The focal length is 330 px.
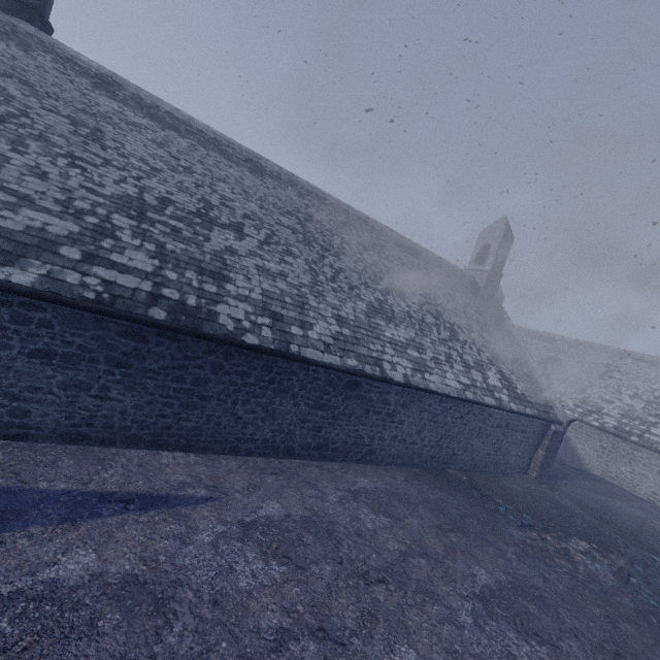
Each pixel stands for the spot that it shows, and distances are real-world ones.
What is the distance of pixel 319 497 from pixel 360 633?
3132 millimetres

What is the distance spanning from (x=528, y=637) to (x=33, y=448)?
9565mm

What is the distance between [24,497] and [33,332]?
2.75 m

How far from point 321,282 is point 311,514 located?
6.57 m

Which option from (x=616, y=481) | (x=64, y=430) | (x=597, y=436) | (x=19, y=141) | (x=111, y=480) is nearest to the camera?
(x=111, y=480)

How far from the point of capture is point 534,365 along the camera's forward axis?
56.5 feet

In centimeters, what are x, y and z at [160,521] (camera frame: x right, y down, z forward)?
(-283, 319, 550)

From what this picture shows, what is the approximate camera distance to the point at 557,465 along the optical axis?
64.5 ft

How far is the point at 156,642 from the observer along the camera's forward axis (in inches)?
149

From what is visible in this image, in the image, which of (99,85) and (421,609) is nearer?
(421,609)

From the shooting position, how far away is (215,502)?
6395 mm

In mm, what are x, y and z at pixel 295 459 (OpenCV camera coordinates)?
(-964, 3612, 9211)

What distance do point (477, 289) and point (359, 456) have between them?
1339 cm

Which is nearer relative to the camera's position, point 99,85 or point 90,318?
point 90,318

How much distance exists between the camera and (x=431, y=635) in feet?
16.9

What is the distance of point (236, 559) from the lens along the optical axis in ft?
17.3

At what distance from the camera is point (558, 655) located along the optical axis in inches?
222

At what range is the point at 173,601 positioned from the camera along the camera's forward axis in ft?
14.1

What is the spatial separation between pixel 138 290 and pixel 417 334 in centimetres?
917

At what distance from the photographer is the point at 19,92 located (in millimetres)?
8164

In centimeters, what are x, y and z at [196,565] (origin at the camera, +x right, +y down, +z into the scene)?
(-199, 352, 493)

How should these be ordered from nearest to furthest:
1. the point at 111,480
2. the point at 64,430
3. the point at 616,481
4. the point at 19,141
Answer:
1. the point at 111,480
2. the point at 64,430
3. the point at 19,141
4. the point at 616,481

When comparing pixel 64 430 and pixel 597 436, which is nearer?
pixel 64 430
